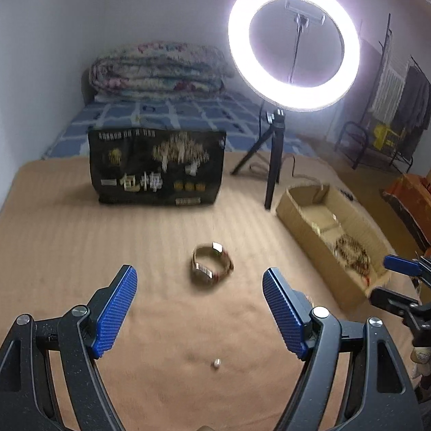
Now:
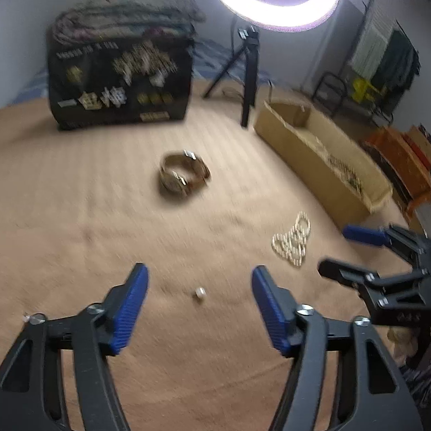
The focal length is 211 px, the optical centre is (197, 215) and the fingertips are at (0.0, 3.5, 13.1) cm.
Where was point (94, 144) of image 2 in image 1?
[134, 224]
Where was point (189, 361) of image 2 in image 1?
[203, 409]
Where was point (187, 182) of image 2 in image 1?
[214, 275]
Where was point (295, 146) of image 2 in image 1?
[308, 234]
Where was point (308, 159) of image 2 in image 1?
[318, 247]
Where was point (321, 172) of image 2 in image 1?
[328, 259]
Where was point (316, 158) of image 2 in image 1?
[326, 249]
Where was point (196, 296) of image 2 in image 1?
[214, 365]
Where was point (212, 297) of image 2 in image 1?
[225, 366]
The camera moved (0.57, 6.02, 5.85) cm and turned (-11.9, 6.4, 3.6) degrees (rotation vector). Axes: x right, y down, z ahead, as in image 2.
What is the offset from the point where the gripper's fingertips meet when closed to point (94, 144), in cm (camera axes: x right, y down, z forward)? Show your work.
Match in image 1: (134, 224)
Lens distortion: too large to triangulate
Depth by eye ≈ 27.8 cm
Right of the camera ≈ -15.5 cm
Down from the camera ≈ -10.7 cm
From the fingertips = (right, down, depth) - fingertips = (-15.5, -10.7, 27.8) - (0.0, 3.5, 13.1) = (-15.5, -14.2, 14.7) cm
If I closed now, would that point be between the fingertips? no
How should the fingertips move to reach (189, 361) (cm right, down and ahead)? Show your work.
Match in image 1: (203, 409)
Lens distortion: too large to triangulate
Depth by eye ≈ 15.1 cm
Right of the camera ≈ -0.7 cm
Down from the camera ≈ 12.8 cm
From the fingertips = (right, down, depth) - fingertips = (-0.7, 12.8, 15.1) - (0.0, 3.5, 13.1) = (-0.7, 9.3, 2.0) cm
If I closed now, would that point be between the fingertips? no
